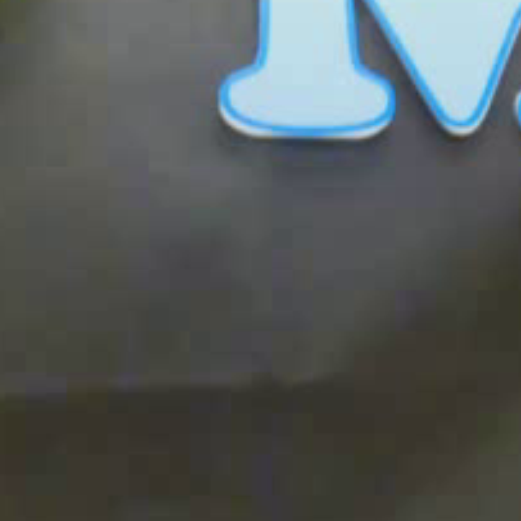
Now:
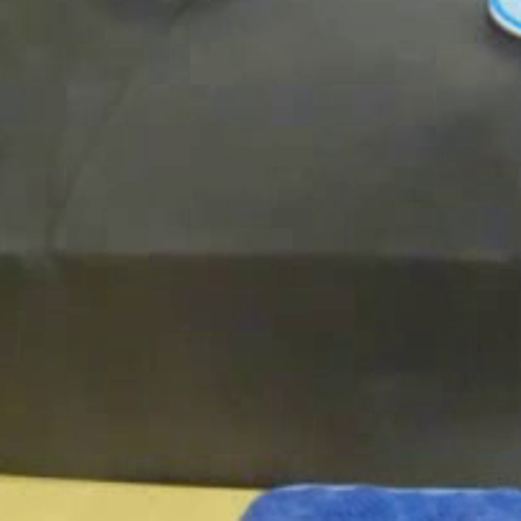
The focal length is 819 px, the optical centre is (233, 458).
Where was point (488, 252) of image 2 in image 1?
[231, 368]
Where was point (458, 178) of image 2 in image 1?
[193, 294]
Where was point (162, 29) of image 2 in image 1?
out of view
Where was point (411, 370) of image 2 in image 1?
[161, 496]
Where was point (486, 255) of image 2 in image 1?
[228, 371]
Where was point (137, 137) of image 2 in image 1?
out of view
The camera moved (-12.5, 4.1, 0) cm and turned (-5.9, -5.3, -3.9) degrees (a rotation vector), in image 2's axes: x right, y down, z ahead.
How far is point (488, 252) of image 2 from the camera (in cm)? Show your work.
In image 1: (231, 368)
Lens distortion: too large to triangulate
Depth by eye ≈ 54.8 cm
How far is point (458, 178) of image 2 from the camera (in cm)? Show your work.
In image 1: (193, 294)
Lens distortion: too large to triangulate
Depth by eye ≈ 53.4 cm
